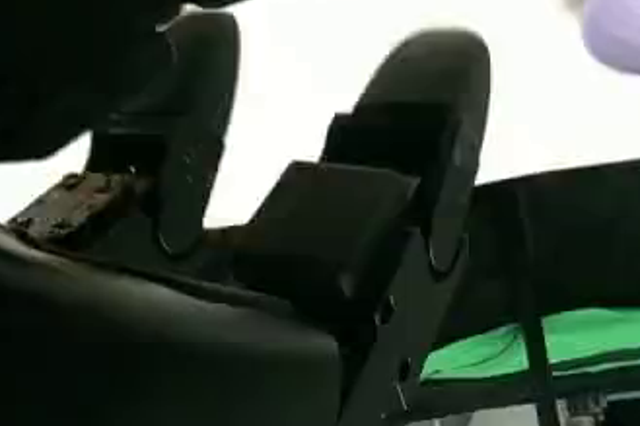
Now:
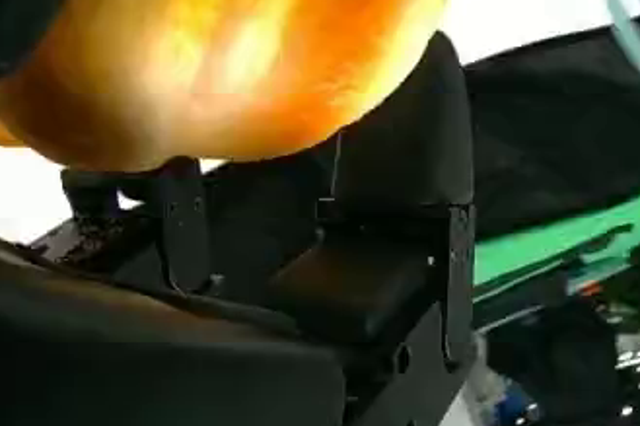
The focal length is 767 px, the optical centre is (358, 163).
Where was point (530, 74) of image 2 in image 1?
out of view
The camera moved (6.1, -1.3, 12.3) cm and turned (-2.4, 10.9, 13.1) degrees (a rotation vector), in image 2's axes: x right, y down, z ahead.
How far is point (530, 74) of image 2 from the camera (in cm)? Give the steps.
Match in image 1: out of view, so can't triangulate
Depth by eye ≈ 88.7 cm
